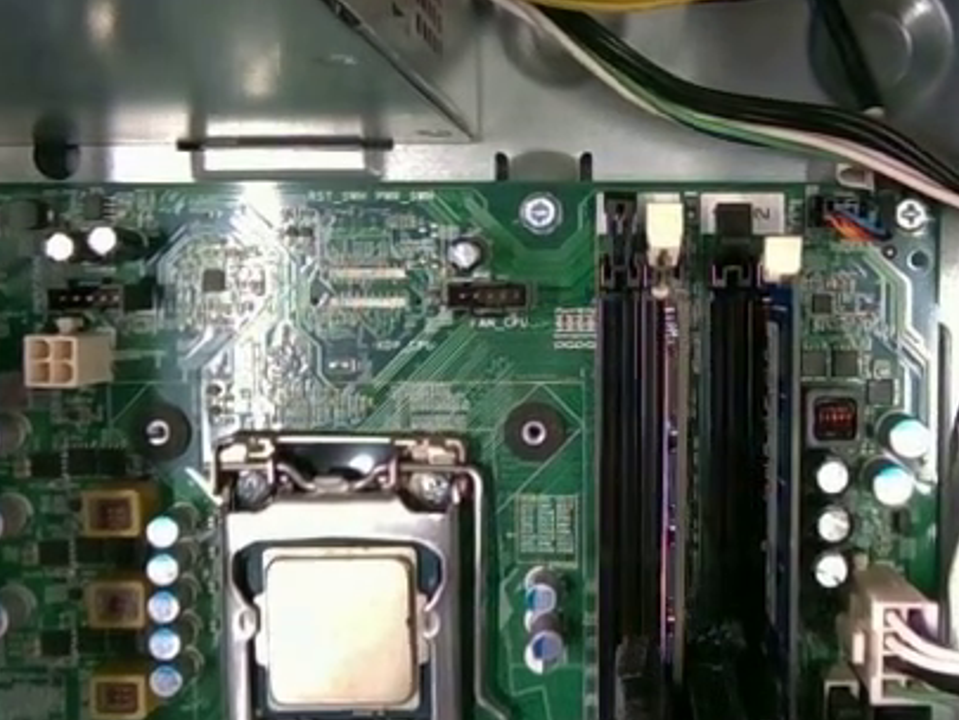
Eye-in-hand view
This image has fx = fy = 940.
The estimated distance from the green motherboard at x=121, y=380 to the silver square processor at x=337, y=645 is 6.9 centimeters.
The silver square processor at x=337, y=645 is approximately 3.1 centimeters in width.
